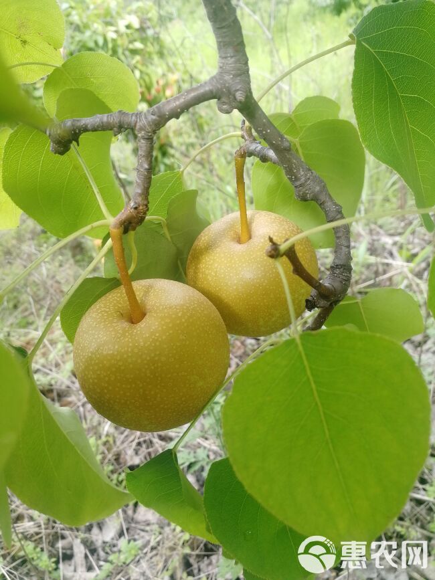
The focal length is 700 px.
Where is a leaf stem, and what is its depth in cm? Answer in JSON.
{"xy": [67, 298], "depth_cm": 36.9}
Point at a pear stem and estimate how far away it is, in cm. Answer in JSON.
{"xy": [126, 275], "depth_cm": 33.5}
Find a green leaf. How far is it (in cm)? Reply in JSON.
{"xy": [329, 431], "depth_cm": 28.3}
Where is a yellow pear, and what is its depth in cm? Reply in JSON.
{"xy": [151, 356], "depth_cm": 32.9}
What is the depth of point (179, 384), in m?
0.34
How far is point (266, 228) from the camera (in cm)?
38.8
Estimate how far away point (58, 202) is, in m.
0.44
